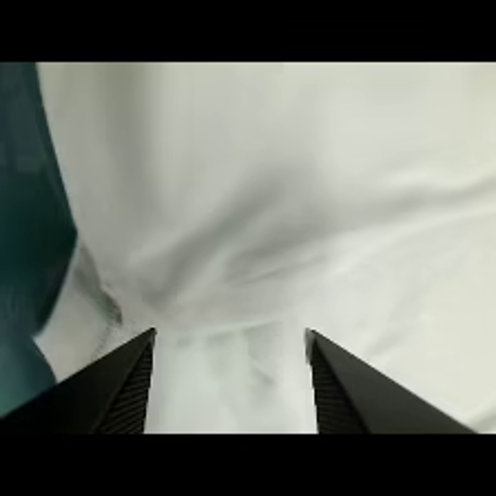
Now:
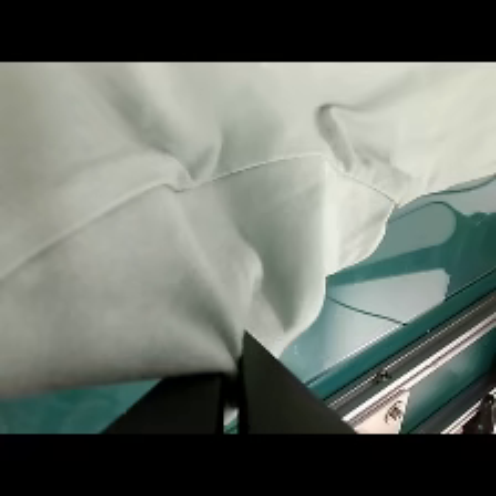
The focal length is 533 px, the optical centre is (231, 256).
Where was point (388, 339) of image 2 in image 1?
out of view
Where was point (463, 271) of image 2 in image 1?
out of view
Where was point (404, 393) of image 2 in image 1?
out of view
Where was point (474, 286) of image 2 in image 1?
out of view
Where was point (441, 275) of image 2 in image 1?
out of view
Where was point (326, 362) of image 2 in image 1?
out of view
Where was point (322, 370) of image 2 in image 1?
out of view
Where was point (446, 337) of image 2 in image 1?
out of view
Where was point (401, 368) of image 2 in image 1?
out of view
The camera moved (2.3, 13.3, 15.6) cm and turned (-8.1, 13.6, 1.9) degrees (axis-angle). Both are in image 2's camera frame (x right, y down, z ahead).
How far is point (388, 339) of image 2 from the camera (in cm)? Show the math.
Match in image 1: out of view, so can't triangulate
Estimated depth ≈ 38.3 cm
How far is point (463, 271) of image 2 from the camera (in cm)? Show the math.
Match in image 1: out of view, so can't triangulate
Estimated depth ≈ 41.0 cm
